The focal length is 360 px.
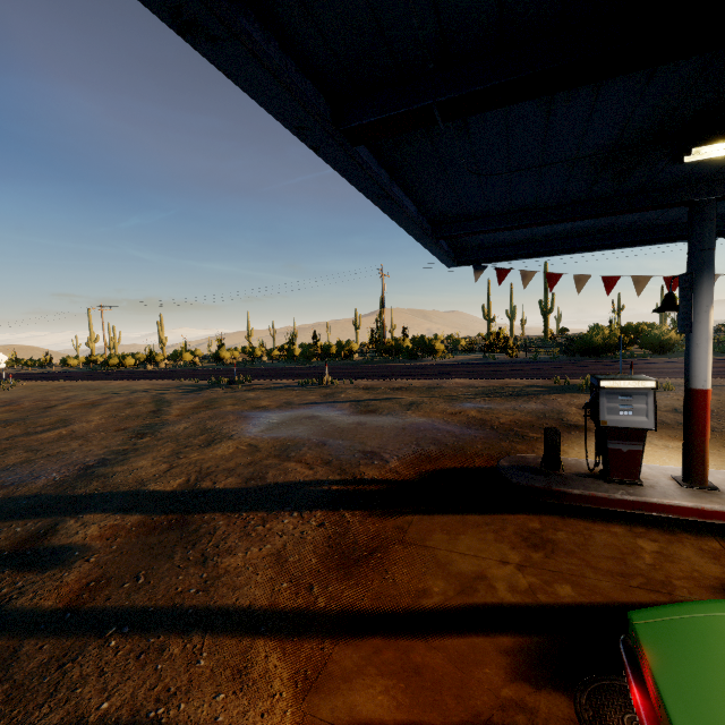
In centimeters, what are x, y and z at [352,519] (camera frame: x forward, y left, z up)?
(500, 13, -216)

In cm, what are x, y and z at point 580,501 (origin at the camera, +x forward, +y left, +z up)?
(507, -305, -194)

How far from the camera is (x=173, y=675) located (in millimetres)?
2729

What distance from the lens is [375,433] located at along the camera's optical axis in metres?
9.16

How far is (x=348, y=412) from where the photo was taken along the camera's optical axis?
11.7m

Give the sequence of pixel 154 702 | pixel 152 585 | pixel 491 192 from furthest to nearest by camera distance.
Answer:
1. pixel 491 192
2. pixel 152 585
3. pixel 154 702

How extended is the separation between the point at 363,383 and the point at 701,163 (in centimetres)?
1424

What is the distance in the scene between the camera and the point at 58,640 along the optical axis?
313 cm

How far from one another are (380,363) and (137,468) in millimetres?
23412

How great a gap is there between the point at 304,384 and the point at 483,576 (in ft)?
50.6

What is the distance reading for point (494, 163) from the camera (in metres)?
3.96

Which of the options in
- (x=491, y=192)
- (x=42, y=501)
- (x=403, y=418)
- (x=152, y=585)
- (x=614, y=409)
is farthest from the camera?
(x=403, y=418)

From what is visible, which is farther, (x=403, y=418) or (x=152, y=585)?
(x=403, y=418)

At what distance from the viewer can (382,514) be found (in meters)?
5.05

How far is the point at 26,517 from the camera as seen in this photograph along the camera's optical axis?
18.2ft

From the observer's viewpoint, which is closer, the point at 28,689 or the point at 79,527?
the point at 28,689

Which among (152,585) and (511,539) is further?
(511,539)

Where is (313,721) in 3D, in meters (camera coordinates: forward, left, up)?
(2.40, 0.33, -2.38)

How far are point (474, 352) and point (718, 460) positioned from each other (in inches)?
1063

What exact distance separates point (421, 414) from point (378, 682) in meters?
8.51

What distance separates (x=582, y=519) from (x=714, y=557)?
4.02 ft

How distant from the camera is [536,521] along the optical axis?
4695mm

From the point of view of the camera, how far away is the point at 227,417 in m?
12.1
